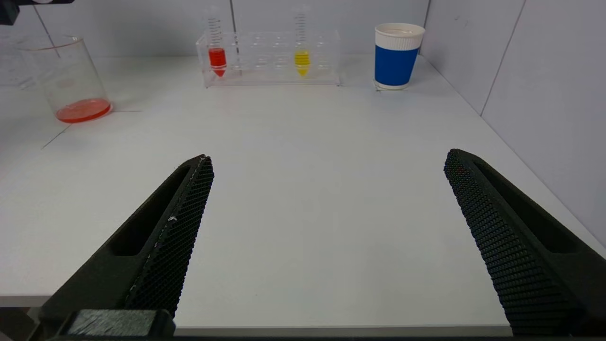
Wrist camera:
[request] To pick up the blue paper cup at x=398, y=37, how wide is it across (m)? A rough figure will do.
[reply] 0.06 m
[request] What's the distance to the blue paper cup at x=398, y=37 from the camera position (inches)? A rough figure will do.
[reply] 18 in
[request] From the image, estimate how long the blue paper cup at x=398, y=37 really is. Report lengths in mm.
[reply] 111 mm
